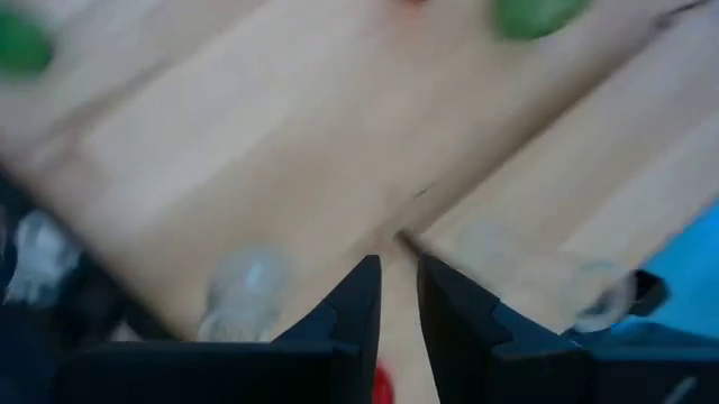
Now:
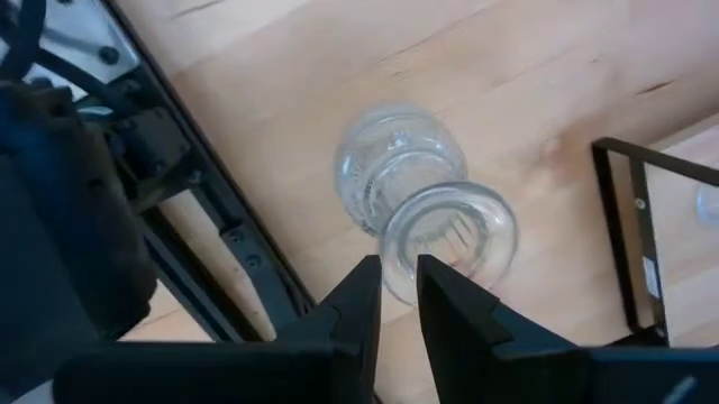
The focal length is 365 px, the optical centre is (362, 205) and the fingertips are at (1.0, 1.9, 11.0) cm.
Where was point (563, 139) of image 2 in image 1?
[378, 233]
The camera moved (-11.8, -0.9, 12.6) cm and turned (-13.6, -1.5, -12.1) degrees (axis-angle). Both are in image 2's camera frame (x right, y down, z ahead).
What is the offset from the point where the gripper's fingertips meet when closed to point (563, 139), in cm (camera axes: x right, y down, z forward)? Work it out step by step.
In image 1: (378, 233)
Lens distortion: small
With the camera's turn undone = (378, 233) rotated by (13.6, 1.5, 12.1) degrees = (391, 150)
Shift in x = 391 − 563 = -172 px
Pixels from centre = 391 − 362 = 29 px
Depth = (focal length × move right − pixels from centre × move ahead) / shift = (365 × (-11.8) − 29 × 12.6) / (-172) = (-4307 − 365.4) / (-172) = -4672.4 / (-172) = 27.2 cm
Right of the camera = (x − centre x) × depth / focal length = (563 − 362) × 27.2 / 365 = 15.0 cm
Down from the camera = (y − centre y) × depth / focal length = (139 − 205) × 27.2 / 365 = -4.9 cm
Offset = (right, down, depth) − fingertips = (15.0, -4.9, 27.2) − (1.0, 1.9, 11.0) = (14.0, -6.8, 16.2) cm
Is that point where the fingertips would close? no
